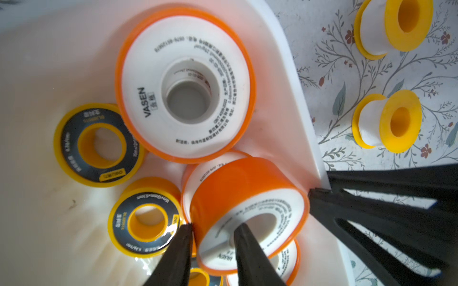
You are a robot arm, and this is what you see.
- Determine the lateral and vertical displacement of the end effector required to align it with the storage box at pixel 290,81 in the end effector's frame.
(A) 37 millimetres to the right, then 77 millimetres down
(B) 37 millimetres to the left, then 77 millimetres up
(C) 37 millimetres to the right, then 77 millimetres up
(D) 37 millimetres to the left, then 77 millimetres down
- C
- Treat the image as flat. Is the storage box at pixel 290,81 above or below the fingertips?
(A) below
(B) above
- B
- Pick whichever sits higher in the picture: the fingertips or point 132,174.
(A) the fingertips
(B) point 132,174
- B
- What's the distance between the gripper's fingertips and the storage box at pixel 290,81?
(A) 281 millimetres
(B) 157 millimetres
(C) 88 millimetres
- C
